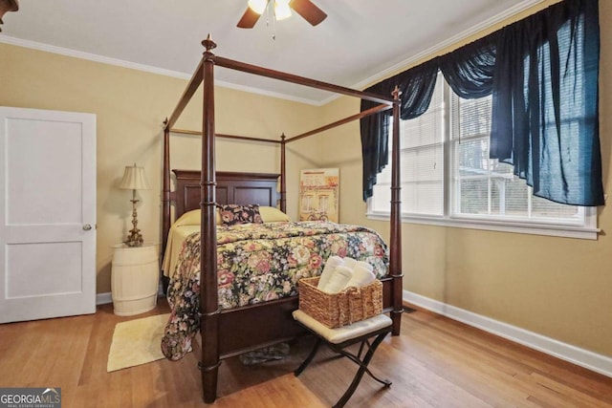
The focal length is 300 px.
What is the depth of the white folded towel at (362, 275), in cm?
194.7
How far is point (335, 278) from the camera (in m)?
1.934
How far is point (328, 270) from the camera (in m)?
2.047
